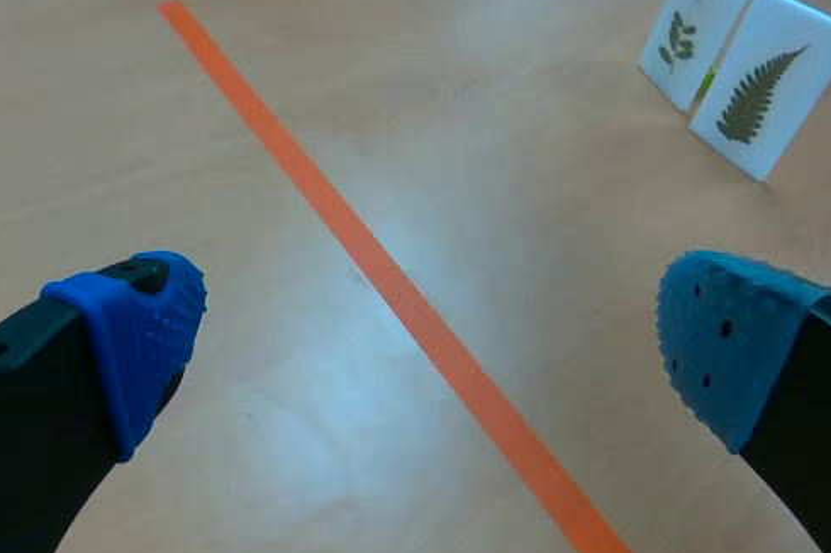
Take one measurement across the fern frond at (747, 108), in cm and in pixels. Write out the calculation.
Physical size: about 5.8 cm
Edges: (731, 140), (775, 58)
Apparent size = sqrt((775 - 731)^2 + (140 - 58)^2) = 93 px
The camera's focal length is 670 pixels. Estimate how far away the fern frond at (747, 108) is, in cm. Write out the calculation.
Depth = focal length * physical size / apparent size = 670 * 5.8 / 93 = 41.8 cm
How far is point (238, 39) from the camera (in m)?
0.482
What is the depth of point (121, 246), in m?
0.361
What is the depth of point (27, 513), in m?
0.079
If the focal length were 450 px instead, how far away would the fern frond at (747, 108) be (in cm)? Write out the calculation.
Depth = focal length * physical size / apparent size = 450 * 5.8 / 93 = 28.1 cm
